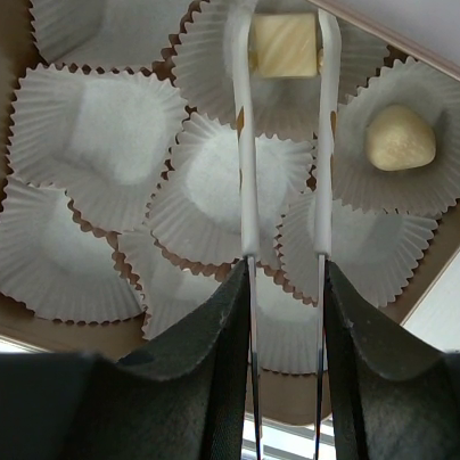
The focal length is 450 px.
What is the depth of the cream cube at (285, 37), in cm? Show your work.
True span ≈ 2.2 cm
Edge pixels: (285, 14), (285, 76)
Apparent span = 76 - 14 = 62 px
Depth = focal length × true span / apparent span = 450 × 2.2 / 62 = 16.0 cm
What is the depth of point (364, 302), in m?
0.109
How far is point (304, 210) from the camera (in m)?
0.204
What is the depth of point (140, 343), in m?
0.228
